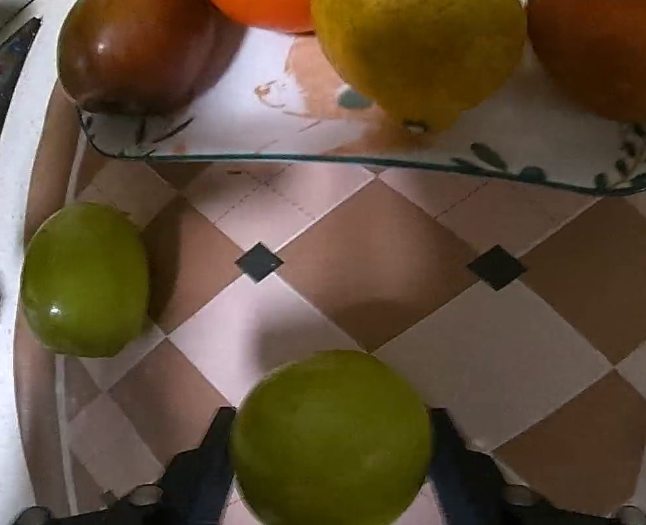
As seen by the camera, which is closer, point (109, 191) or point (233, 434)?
point (233, 434)

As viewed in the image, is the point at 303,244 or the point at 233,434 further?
the point at 303,244

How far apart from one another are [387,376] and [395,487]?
1.09 inches

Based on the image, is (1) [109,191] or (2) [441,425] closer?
(2) [441,425]

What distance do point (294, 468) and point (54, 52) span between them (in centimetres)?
32.8

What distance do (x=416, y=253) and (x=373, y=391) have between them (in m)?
0.06

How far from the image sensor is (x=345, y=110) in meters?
0.13

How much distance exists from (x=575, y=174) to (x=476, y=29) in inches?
1.85

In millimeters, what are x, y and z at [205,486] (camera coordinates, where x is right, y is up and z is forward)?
(-27, -50, 79)

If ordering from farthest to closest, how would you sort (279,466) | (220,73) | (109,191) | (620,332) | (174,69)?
(109,191) > (220,73) > (174,69) > (620,332) > (279,466)

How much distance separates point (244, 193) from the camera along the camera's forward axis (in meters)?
0.15

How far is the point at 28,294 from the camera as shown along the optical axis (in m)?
0.12

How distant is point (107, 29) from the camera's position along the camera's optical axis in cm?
10.9

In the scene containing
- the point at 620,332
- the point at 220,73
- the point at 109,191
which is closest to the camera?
the point at 620,332

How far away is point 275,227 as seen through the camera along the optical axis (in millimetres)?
148

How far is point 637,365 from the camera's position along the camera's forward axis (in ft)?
0.33

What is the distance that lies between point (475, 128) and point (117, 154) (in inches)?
5.13

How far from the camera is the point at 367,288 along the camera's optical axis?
13.4 cm

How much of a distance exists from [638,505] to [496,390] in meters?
0.08

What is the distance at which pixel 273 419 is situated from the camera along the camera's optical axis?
0.09m

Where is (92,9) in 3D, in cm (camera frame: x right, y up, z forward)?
(-8.2, 9.4, 10.8)

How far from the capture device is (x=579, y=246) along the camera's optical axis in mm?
114

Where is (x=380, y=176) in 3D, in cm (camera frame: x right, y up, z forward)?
(1.9, 3.0, 13.8)
